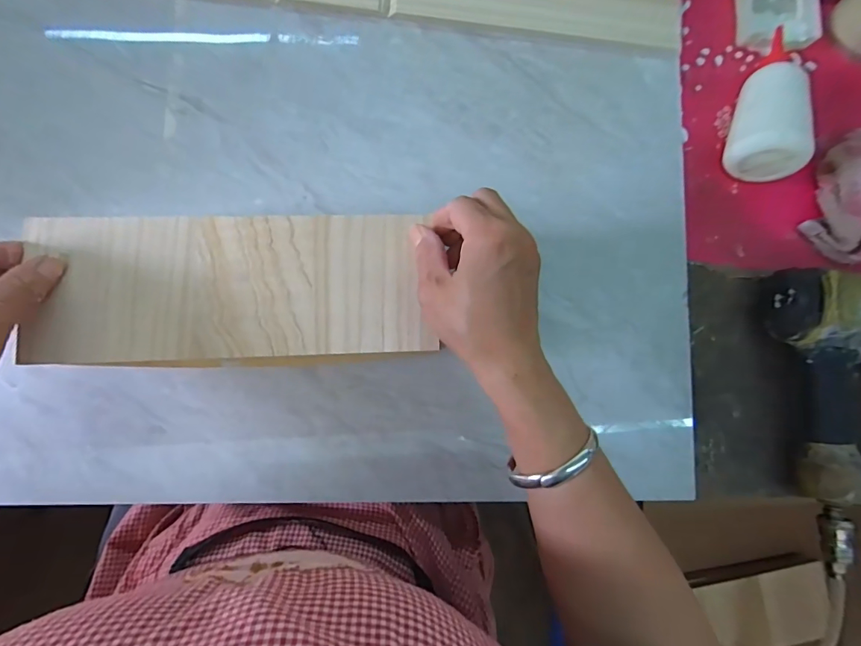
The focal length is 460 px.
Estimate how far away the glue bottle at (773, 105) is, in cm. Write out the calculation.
Edge pixels: (780, 28), (739, 180)
Actual size ~ 14.7 cm
Size in pixels = sqrt((780 - 739)**2 + (180 - 28)**2) = 157 px
Distance from the camera = focal length * actual size / size in pixels = 460 * 14.7 / 157 = 43.1 cm
